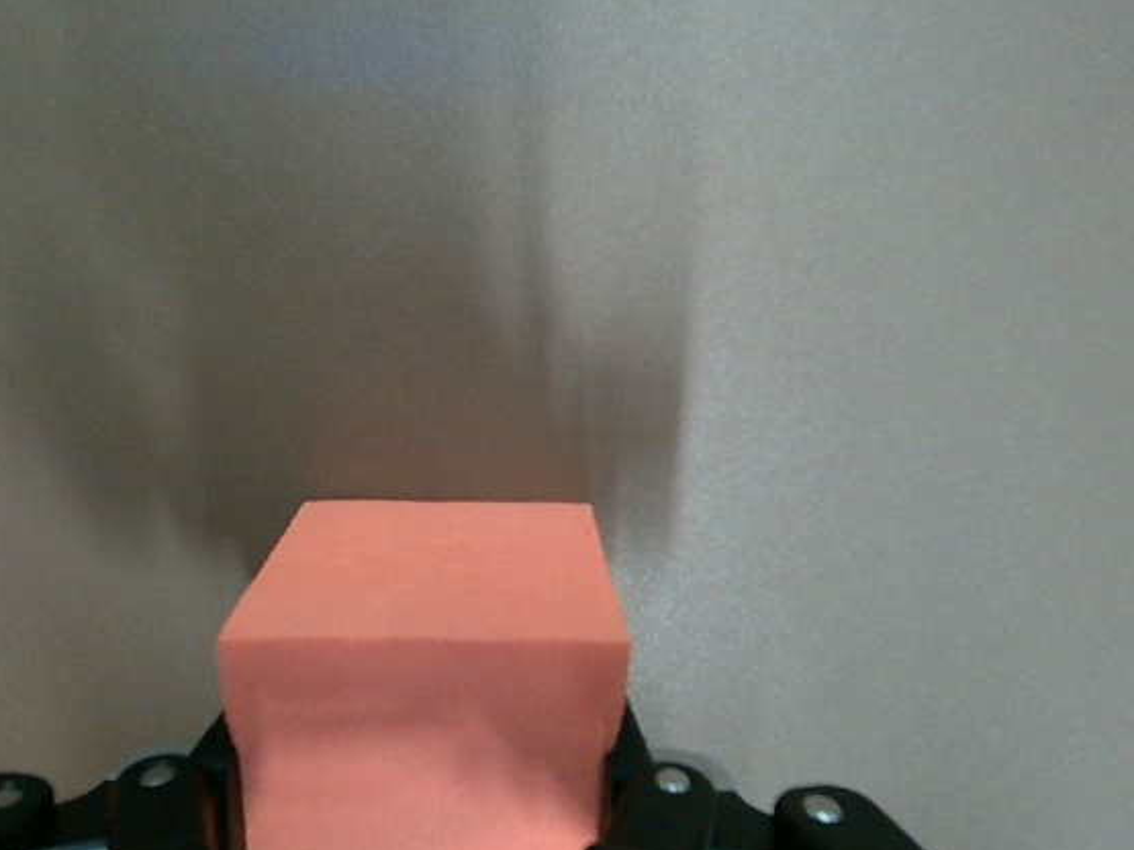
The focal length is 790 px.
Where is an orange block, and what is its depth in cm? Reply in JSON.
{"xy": [423, 656], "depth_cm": 11.5}
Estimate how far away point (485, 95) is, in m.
0.151
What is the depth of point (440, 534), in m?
0.154
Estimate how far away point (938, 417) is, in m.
0.164
